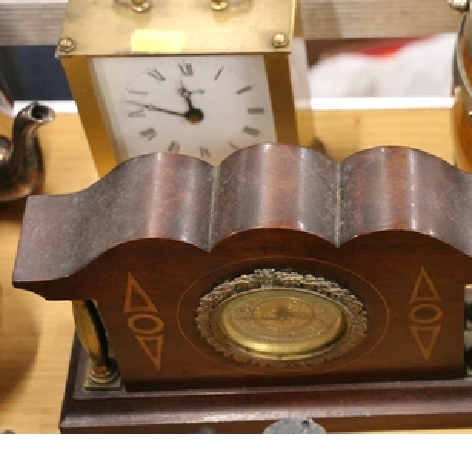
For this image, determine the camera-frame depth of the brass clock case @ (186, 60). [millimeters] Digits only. 772
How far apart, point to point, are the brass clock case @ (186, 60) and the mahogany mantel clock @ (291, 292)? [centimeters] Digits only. 13.5
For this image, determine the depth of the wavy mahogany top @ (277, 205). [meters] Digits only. 0.672
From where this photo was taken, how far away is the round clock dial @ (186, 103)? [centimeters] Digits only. 79.5
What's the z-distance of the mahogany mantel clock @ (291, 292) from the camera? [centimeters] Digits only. 70.3
